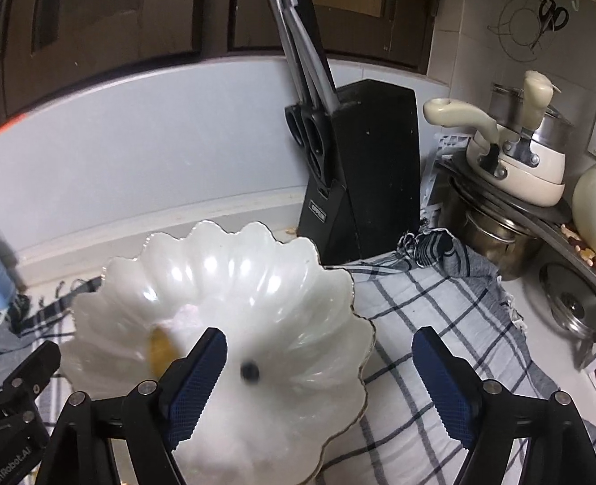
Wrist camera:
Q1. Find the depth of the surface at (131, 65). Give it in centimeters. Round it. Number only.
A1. 25

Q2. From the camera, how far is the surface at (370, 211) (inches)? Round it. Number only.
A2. 13

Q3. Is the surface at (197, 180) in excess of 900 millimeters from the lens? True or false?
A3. False

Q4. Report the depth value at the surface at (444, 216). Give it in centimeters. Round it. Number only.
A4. 41

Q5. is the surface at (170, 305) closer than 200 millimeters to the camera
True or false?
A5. False

